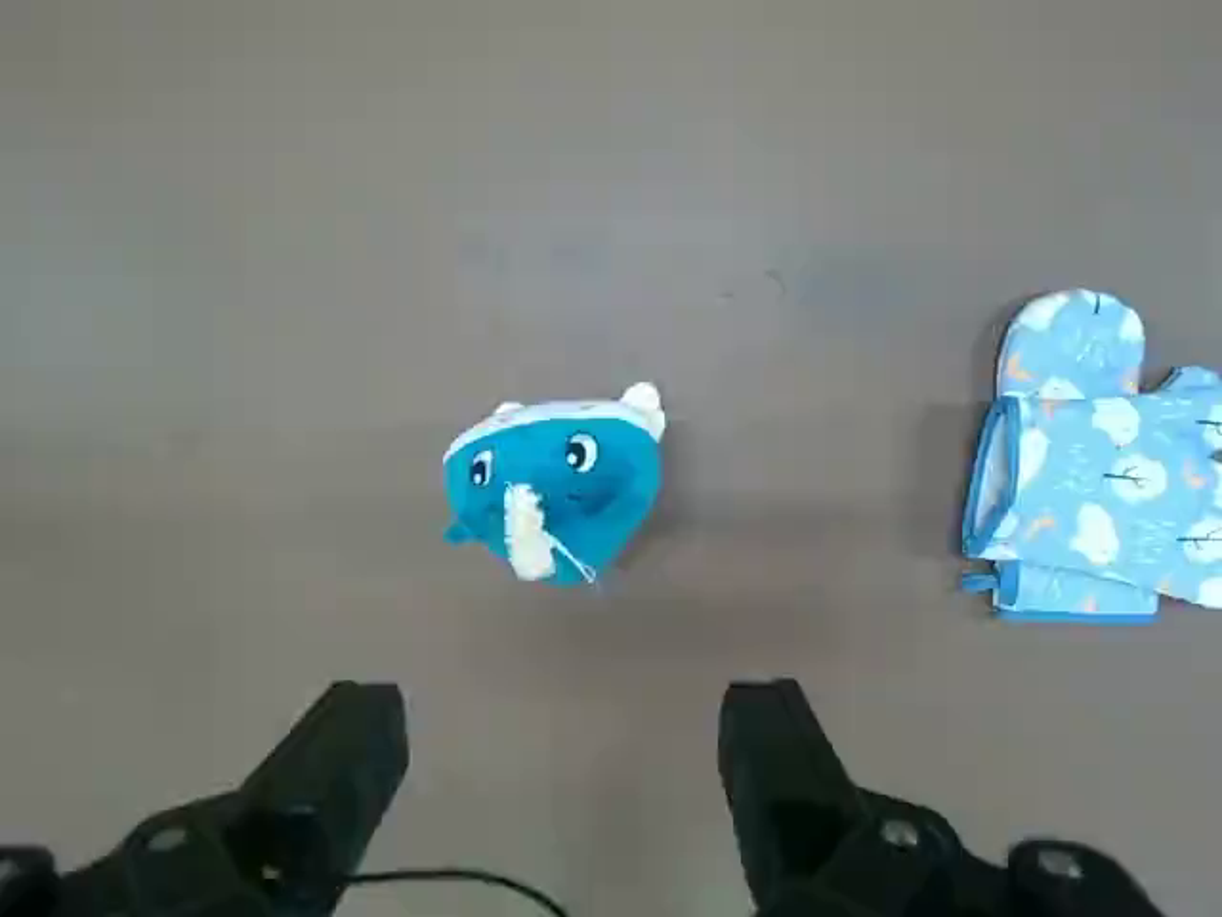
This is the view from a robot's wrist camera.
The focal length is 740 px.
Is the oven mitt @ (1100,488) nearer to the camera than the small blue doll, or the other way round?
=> The small blue doll.
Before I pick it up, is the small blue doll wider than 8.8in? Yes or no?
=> No.
